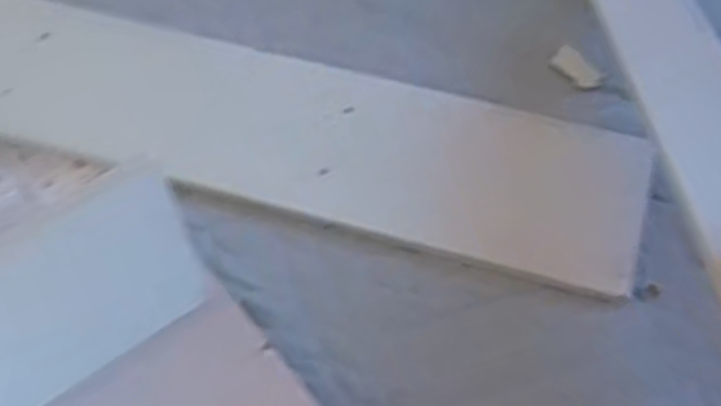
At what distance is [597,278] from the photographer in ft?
2.32

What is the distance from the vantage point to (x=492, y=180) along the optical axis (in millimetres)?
741

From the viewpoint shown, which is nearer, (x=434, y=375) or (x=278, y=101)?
(x=434, y=375)

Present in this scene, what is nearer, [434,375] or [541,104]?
[434,375]

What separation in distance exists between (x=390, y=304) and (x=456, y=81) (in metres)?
0.23

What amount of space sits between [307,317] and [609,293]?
0.22 m

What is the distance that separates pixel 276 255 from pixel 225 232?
0.138 ft

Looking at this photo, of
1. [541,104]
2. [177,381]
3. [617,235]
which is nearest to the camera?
[177,381]

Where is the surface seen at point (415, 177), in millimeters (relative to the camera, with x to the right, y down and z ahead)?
(43, -20, 750)

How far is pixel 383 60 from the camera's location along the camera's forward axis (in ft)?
2.75

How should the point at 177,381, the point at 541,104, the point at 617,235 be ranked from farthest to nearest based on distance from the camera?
the point at 541,104 → the point at 617,235 → the point at 177,381

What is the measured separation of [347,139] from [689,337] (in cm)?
28.9

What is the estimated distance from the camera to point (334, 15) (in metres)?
0.86

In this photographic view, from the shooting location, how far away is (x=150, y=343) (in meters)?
0.67

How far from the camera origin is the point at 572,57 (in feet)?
2.66

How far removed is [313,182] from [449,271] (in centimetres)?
13.0

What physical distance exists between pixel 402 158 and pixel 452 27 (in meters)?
0.16

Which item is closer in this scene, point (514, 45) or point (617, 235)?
point (617, 235)

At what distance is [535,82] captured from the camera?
31.91 inches

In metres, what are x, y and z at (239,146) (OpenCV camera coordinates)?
(-0.096, -0.045, 0.762)

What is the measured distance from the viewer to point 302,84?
2.538 ft

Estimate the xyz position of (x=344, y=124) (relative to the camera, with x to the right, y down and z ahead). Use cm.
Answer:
(-1.3, -6.2, 76.3)

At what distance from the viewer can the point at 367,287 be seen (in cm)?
70.0
